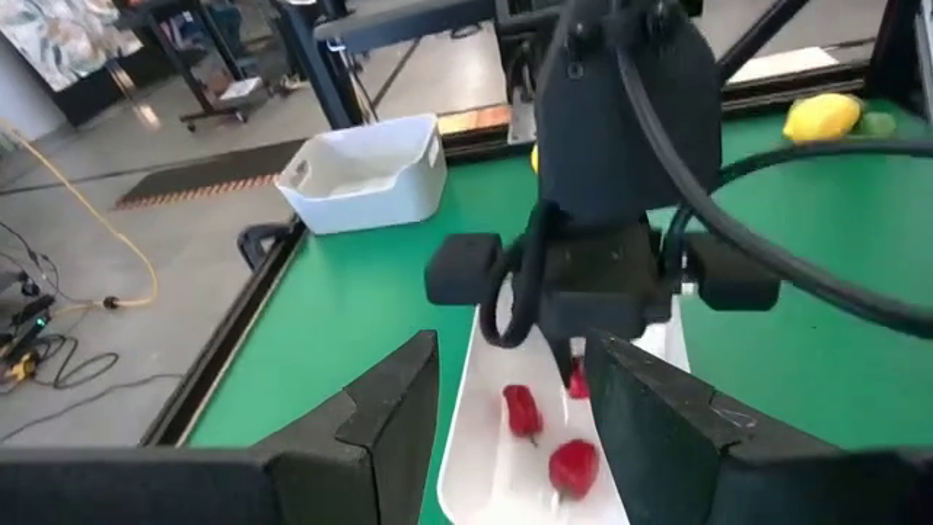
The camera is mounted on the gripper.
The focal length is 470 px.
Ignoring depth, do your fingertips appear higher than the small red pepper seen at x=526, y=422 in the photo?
Yes.
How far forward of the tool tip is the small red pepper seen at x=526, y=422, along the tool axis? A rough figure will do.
About 17 cm, forward only.
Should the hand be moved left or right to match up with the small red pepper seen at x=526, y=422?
Right, judging by the image.
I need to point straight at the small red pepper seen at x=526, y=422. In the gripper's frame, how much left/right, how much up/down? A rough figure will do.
Go 3 cm right and 16 cm down.
